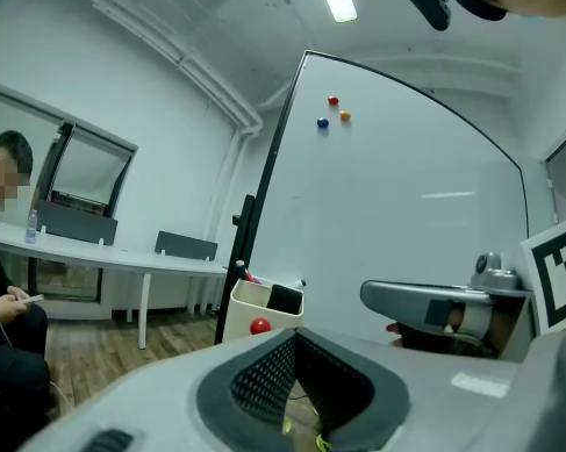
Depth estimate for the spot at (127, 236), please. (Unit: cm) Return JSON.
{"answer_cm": 147.9}

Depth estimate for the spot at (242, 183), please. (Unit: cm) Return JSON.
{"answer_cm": 250.6}

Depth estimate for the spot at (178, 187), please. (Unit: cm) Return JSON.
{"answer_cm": 192.8}

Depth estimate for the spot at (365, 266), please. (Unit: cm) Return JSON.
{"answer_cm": 35.2}

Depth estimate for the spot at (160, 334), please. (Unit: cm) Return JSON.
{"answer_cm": 135.1}

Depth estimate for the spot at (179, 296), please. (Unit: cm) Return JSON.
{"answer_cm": 195.4}

